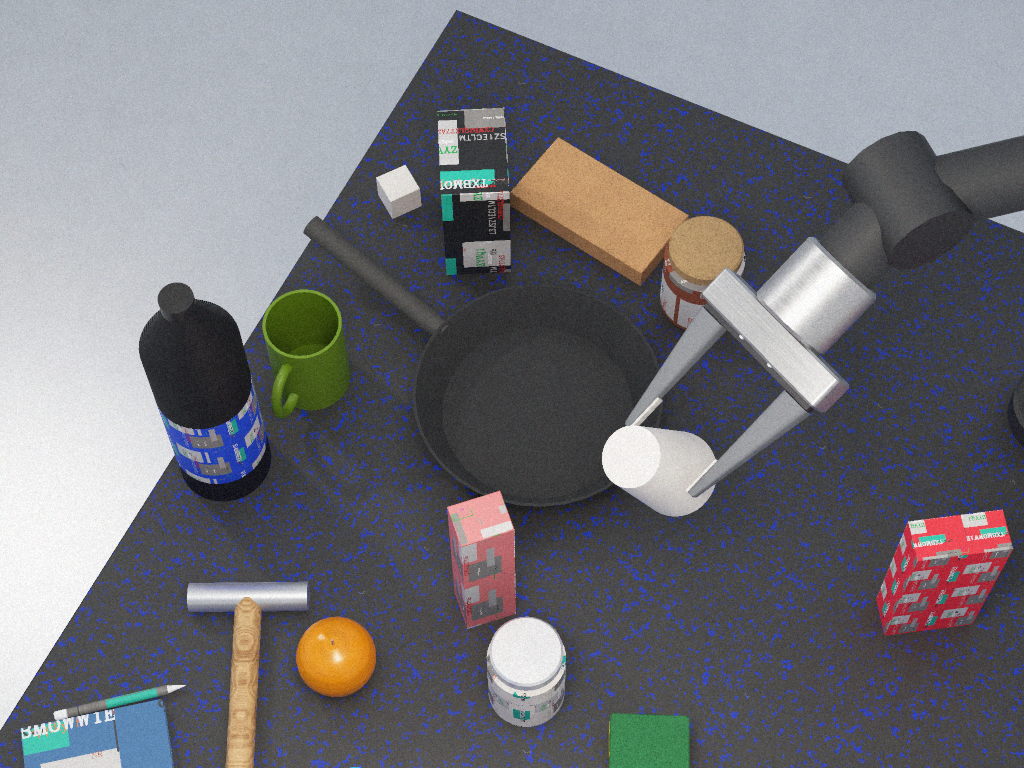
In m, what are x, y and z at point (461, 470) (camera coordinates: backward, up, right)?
(-1.912, -0.082, -0.048)

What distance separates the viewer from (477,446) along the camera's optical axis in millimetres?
1940

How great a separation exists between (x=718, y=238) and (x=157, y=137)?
4.090 ft

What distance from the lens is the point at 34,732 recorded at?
1801 mm

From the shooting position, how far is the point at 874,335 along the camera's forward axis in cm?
199.8

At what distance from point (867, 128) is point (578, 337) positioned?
108.4cm

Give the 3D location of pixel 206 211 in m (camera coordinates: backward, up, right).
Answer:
(-2.867, 0.246, -0.436)

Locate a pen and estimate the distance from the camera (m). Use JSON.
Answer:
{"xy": [115, 701], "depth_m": 1.818}

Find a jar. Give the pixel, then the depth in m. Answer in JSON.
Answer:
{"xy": [526, 671], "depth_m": 1.722}

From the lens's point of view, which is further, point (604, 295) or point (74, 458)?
point (74, 458)

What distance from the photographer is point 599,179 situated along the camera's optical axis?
205.5cm

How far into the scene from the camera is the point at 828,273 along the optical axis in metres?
1.562

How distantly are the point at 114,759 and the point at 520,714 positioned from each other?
14.32 inches

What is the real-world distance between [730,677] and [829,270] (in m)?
0.450

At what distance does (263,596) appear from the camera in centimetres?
184.6

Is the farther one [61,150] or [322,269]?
[61,150]

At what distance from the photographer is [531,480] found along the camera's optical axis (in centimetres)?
192.2

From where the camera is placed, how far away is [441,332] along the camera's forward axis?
1955 millimetres

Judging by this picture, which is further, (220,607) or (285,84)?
(285,84)
